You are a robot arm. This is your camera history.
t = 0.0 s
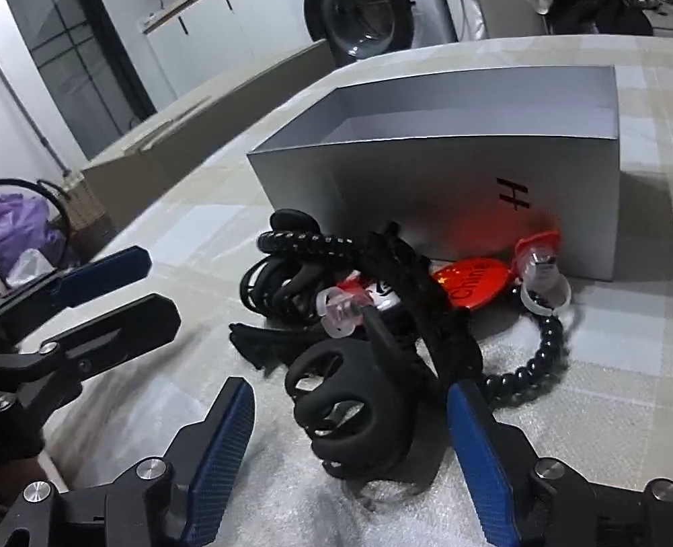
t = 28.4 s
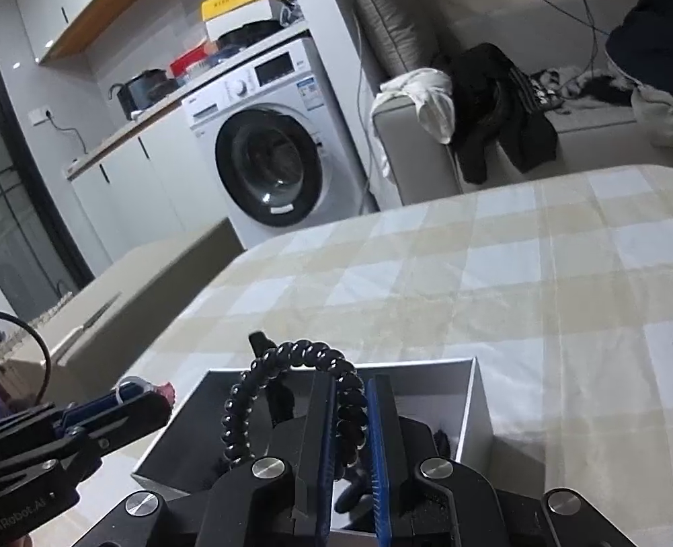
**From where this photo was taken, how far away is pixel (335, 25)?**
46.8 in

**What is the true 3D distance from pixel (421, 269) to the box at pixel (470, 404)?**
10.3 in

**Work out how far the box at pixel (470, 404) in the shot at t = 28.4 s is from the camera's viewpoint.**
6.6 in

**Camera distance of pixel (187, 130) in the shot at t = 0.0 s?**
20.7 in

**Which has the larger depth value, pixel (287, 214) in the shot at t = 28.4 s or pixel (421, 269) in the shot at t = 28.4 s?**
pixel (287, 214) in the shot at t = 28.4 s

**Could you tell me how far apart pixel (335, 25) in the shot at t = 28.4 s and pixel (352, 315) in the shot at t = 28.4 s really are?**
46.0 in

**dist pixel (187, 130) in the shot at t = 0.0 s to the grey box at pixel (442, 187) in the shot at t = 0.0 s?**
18.5 in

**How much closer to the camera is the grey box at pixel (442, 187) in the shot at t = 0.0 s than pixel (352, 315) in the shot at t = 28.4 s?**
9.0 in

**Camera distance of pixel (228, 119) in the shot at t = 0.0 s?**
22.4 in

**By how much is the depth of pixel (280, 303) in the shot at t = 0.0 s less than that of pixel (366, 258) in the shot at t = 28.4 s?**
12.1 in

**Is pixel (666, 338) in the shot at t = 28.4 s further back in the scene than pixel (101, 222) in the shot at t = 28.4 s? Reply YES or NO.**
NO

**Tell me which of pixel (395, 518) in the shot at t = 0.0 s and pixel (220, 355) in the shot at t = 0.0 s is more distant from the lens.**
pixel (220, 355) in the shot at t = 0.0 s

